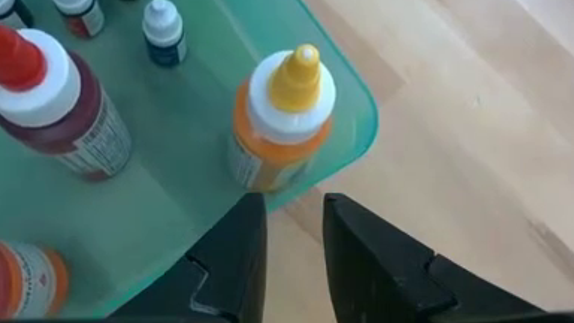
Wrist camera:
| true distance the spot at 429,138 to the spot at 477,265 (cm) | 6.6 |
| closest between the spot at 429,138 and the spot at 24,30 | spot at 24,30 |
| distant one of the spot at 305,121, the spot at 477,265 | spot at 477,265 |
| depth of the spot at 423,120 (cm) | 25.8 |
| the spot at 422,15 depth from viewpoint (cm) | 27.2 |
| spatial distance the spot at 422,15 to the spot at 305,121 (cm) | 15.9 |
